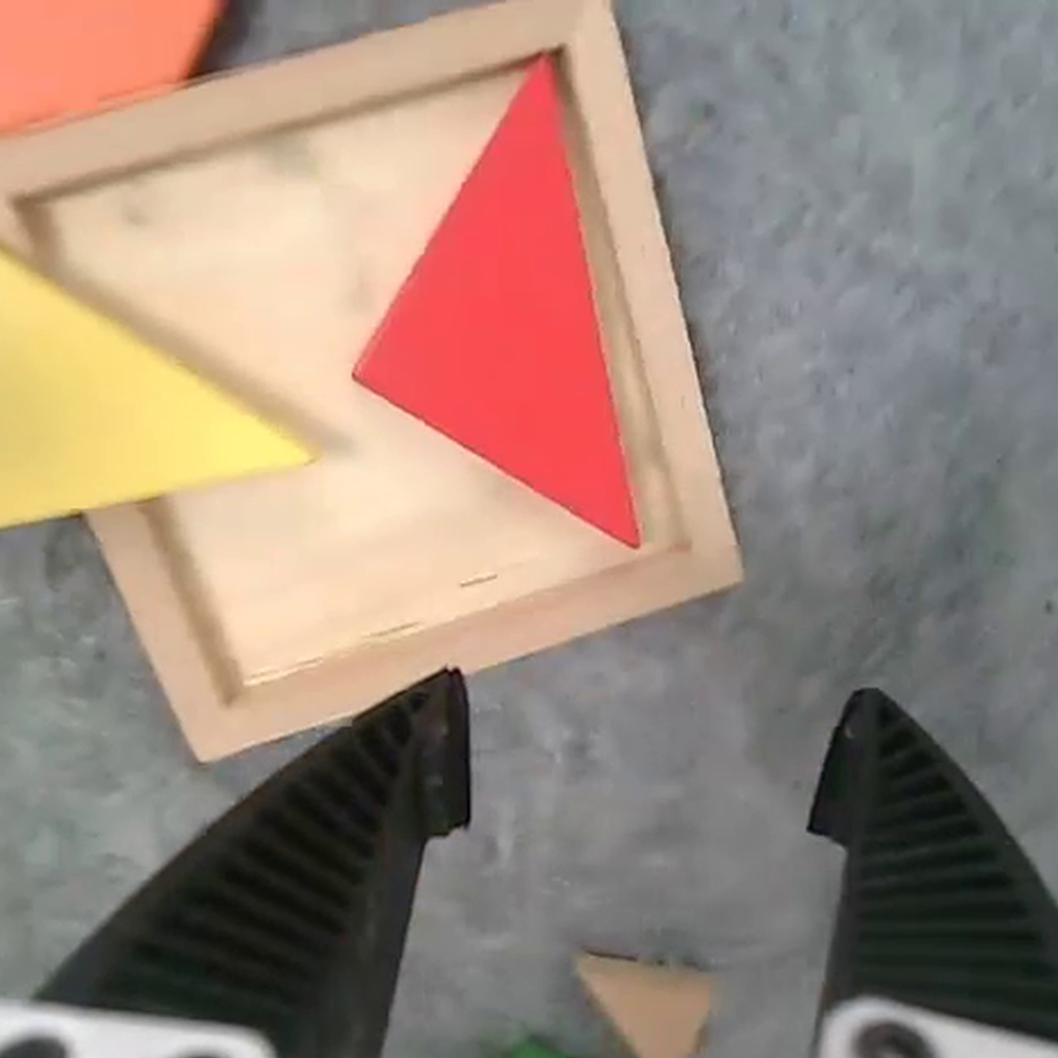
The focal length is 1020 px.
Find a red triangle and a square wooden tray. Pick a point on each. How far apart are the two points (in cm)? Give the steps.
Red triangle: pixel (511, 341), depth ≈ 20.7 cm
Square wooden tray: pixel (645, 296), depth ≈ 21.3 cm
Difference across the image ≈ 3.0 cm
Depth difference = 21.3 - 20.7 = 0.6 cm
Straight-line distance = sqrt(difference across the image^2 + depth difference^2) = sqrt(3.0^2 + 0.6^2) = 3.1 cm
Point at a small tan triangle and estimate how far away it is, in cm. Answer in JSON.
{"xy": [641, 1009], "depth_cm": 24.8}
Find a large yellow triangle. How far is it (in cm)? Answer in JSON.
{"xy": [12, 375], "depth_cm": 18.1}
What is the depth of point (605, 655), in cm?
23.2
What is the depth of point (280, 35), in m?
0.191
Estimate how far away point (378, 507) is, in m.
0.215
